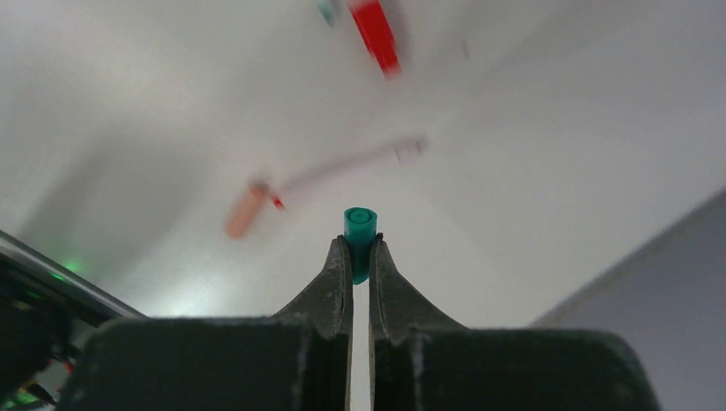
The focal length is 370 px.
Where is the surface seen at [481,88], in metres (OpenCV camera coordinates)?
(0.057, -0.058, 0.183)

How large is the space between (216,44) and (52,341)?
8.21 inches

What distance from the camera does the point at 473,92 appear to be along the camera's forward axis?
18.4cm

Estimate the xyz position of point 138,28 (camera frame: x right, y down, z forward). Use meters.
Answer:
(-0.106, -0.082, 0.169)

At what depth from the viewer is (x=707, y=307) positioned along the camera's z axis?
226 mm

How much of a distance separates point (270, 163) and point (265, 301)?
0.09m

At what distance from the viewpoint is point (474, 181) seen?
204 millimetres

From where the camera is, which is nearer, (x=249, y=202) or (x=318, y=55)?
(x=318, y=55)

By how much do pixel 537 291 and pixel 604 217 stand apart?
6.1 centimetres

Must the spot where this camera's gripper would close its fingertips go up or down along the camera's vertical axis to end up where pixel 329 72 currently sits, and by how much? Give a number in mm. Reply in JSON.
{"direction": "up", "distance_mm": 81}

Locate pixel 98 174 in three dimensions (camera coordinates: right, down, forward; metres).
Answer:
(-0.146, -0.017, 0.198)

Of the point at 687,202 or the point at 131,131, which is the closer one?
the point at 131,131

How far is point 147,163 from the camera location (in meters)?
0.20

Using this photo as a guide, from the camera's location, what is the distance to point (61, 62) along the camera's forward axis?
175 millimetres

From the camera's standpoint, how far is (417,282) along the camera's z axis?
23.2 cm

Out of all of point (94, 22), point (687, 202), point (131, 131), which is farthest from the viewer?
point (687, 202)

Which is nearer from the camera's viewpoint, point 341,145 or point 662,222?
point 341,145

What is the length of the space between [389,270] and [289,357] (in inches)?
3.14

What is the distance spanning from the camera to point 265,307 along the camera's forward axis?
238 mm

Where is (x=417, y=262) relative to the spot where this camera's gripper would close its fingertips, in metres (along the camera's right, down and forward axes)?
(0.033, 0.018, 0.076)

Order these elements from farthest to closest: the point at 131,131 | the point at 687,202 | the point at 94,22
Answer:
the point at 687,202 > the point at 131,131 > the point at 94,22

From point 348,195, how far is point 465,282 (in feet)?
0.31

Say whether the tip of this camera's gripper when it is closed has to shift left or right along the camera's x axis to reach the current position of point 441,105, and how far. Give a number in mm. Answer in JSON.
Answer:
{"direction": "right", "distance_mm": 40}

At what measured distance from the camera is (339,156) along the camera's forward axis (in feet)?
0.65

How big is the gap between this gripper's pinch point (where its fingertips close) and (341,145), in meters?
0.07

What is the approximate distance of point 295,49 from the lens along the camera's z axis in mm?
174

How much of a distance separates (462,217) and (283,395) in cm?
19.3
